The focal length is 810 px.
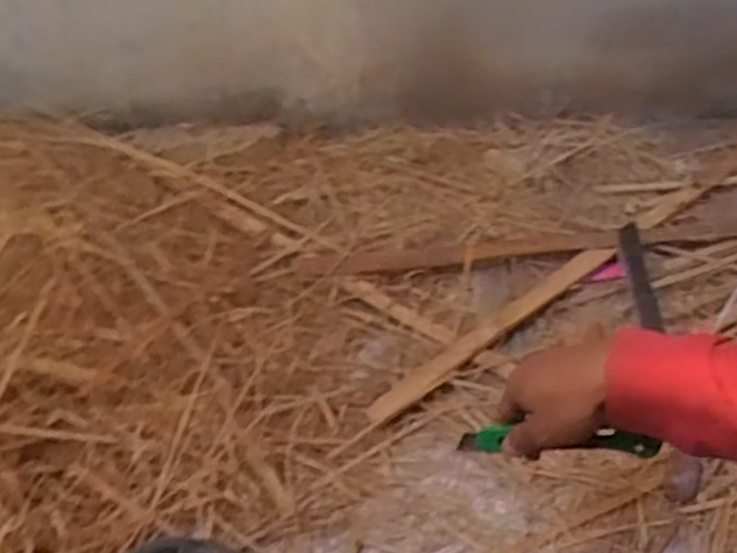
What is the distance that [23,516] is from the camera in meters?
0.841

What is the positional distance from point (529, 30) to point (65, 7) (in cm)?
63.6

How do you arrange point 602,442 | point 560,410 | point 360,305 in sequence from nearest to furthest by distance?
point 560,410, point 602,442, point 360,305

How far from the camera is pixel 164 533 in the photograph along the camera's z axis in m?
0.872

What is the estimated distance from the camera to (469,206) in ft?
3.886

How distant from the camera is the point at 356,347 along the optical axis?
1040 mm

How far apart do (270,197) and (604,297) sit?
19.48 inches

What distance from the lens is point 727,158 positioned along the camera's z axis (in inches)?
47.88

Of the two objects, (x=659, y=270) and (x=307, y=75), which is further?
(x=307, y=75)

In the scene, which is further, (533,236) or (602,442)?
(533,236)

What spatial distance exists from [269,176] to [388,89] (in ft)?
0.756

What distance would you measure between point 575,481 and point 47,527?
544 millimetres

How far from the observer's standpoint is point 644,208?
3.766ft

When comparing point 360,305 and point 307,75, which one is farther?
point 307,75

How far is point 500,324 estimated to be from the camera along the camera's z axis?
102.0 centimetres

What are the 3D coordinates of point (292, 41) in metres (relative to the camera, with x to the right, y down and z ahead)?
(-0.101, -0.337, 1.228)

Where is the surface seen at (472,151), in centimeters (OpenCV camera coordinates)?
(16.1, -18.7, 123.5)

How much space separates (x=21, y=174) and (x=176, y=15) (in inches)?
11.75

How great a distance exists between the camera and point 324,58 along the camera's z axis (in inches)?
49.08

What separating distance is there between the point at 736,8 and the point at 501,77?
361 mm

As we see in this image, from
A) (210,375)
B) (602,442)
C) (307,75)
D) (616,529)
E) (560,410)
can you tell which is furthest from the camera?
(307,75)

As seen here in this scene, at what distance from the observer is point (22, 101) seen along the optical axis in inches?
49.98

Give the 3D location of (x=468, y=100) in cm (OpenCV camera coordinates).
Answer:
(16.5, -27.9, 130.5)
